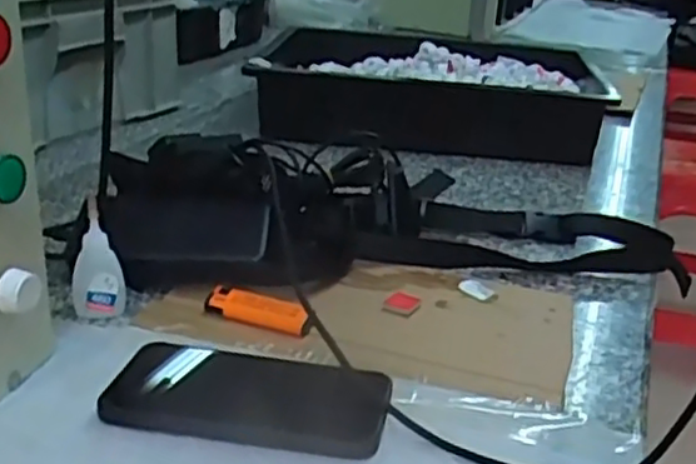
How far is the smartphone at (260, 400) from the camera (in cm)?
49.8
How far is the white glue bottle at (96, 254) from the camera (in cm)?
59.2
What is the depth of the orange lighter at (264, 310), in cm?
59.8
